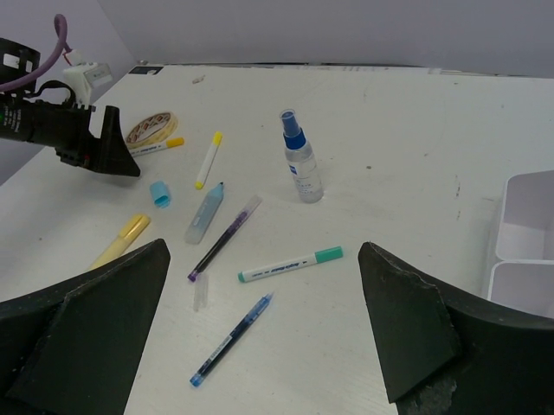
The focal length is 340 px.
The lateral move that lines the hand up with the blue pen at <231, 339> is 4.1 centimetres left.
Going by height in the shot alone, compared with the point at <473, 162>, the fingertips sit lower.
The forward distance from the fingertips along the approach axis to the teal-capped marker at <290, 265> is 11.5 centimetres.
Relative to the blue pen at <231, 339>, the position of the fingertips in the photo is higher.
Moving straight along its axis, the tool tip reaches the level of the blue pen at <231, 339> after 3.7 centimetres.
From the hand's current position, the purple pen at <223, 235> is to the left.
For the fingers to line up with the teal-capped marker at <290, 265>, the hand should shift 2.0 centimetres right.
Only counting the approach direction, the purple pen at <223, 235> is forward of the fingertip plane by 17.1 centimetres.
